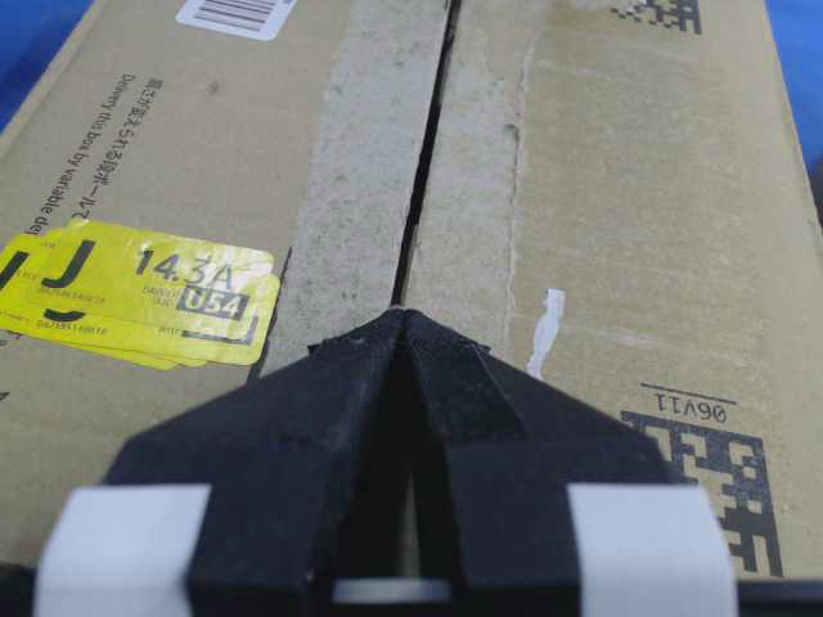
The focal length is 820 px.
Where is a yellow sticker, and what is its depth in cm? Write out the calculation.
Position in the image: (107, 270)
Edge pixels: (48, 260), (274, 299)
Span in the image = √((274 − 48)² + (299 − 260)²) = 229 px
Physical span ≈ 5.5 cm
Distance = focal length × physical span / span in the image = 820 × 5.5 / 229 = 19.7 cm
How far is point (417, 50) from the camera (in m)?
0.265
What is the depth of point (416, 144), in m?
0.235
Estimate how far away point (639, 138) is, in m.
0.251
